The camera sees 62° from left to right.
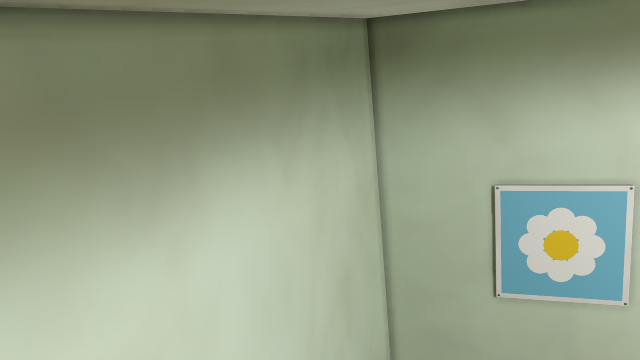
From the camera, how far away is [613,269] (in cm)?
186.0

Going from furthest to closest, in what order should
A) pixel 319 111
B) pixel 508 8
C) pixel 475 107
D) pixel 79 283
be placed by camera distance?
pixel 475 107, pixel 508 8, pixel 319 111, pixel 79 283

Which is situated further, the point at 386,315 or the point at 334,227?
the point at 386,315

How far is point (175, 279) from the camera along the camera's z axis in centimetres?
85.9

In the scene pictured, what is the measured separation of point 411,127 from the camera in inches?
78.07

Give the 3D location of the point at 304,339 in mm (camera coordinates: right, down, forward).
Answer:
(-40, 407, 1371)

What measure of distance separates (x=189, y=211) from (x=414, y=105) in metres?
1.25

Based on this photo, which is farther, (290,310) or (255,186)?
(290,310)

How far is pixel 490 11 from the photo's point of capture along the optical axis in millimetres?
1790

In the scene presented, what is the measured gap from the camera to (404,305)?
2.19m

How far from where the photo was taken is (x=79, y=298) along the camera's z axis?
0.67m

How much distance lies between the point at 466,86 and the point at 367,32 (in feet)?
1.32

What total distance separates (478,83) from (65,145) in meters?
1.51

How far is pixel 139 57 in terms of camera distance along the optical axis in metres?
0.78

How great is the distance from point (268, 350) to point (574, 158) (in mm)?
1254

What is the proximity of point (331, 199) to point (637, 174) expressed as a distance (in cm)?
103.6

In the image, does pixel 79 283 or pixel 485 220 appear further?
pixel 485 220

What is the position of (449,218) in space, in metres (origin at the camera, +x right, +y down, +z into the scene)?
(0.488, 0.145, 2.026)

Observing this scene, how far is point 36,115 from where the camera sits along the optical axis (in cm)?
61.3

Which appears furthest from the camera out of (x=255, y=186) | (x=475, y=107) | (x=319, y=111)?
(x=475, y=107)

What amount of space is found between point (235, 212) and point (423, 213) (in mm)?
1161

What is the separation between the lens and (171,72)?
33.47 inches

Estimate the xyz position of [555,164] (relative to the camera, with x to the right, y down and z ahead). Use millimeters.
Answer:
(810, -53, 1848)
